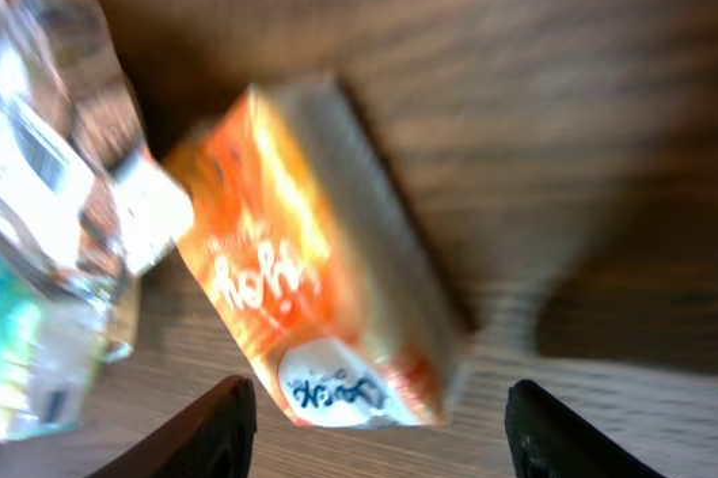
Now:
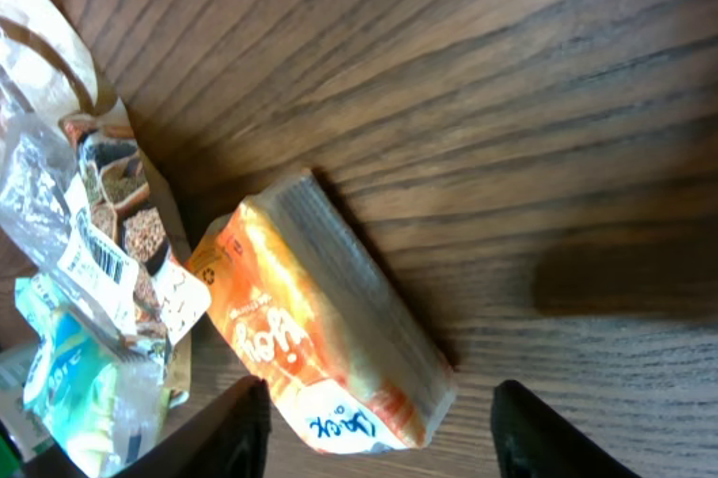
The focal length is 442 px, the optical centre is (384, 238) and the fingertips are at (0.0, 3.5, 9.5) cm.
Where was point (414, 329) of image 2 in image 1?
[435, 287]
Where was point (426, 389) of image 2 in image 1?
[444, 358]
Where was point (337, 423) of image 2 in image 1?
[331, 390]
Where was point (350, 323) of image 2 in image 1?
[374, 267]
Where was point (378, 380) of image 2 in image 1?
[399, 340]
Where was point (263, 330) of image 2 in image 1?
[252, 269]
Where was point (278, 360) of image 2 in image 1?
[268, 308]
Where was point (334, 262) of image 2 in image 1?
[356, 192]
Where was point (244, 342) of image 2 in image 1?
[225, 282]
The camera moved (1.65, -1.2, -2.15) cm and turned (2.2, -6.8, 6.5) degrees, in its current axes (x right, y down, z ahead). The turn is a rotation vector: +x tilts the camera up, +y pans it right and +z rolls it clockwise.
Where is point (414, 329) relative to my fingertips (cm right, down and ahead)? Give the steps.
Match in image 1: (435, 287)
Lens distortion: small
With the camera's turn undone = (435, 287) rotated by (-2.2, 6.8, -6.5) degrees = (496, 296)
Shift in x = 496 − 414 = 82 px
Pixels from centre = 496 − 384 = 112 px
Depth = (focal length × move right − pixels from centre × move ahead) ÷ shift = (442 × 1.65 − 112 × (-2.15)) ÷ 82 = (729.3 − (-240.8)) ÷ 82 = 970.1 ÷ 82 = 11.8 cm
Right of the camera = (x − centre x) × depth ÷ focal length = (414 − 384) × 11.8 ÷ 442 = 0.8 cm
Down from the camera = (y − centre y) × depth ÷ focal length = (329 − 238) × 11.8 ÷ 442 = 2.4 cm
From the fingertips = (right, down, depth) − fingertips = (0.8, 2.4, 11.8) − (0.0, 3.5, 9.5) = (0.8, -1.1, 2.3) cm
Between the fingers? no
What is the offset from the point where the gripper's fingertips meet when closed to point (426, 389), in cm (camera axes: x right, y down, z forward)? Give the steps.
Match in image 1: (444, 358)
Lens distortion: small
With the camera's turn undone = (444, 358) rotated by (-2.2, 6.8, -6.5) degrees = (514, 369)
Shift in x = 514 − 426 = 88 px
Pixels from centre = 514 − 384 = 130 px
Depth = (focal length × move right − pixels from centre × move ahead) ÷ shift = (442 × 1.65 − 130 × (-2.15)) ÷ 88 = (729.3 − (-279.5)) ÷ 88 = 1008.8 ÷ 88 = 11.5 cm
Right of the camera = (x − centre x) × depth ÷ focal length = (426 − 384) × 11.5 ÷ 442 = 1.1 cm
Down from the camera = (y − centre y) × depth ÷ focal length = (389 − 238) × 11.5 ÷ 442 = 3.9 cm
From the fingertips = (right, down, depth) − fingertips = (1.1, 3.9, 11.5) − (0.0, 3.5, 9.5) = (1.1, 0.4, 2.0) cm
Between the fingers? no
